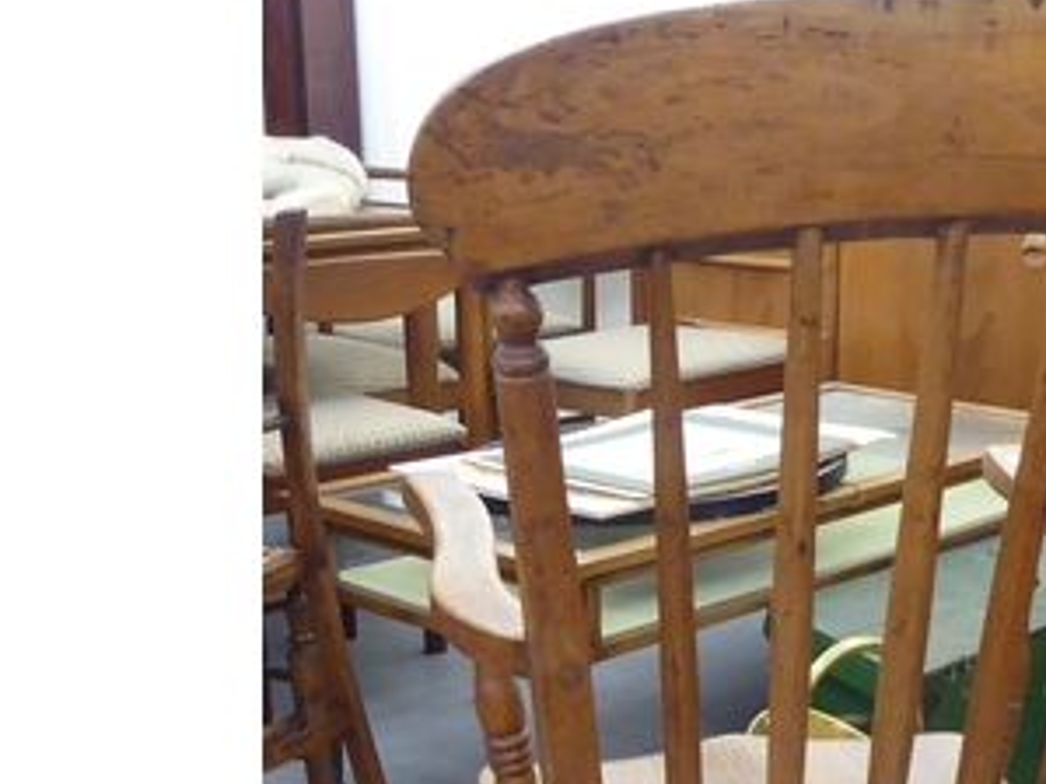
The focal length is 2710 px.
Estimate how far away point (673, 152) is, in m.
1.570
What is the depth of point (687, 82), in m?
1.557
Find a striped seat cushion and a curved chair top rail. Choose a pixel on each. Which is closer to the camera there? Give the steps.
Striped seat cushion: at (634, 355), depth ≈ 382.8 cm
Curved chair top rail: at (893, 124), depth ≈ 158.4 cm
Compare the depths: 158.4 < 382.8
Closer to the camera: curved chair top rail
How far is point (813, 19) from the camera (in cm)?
155.7
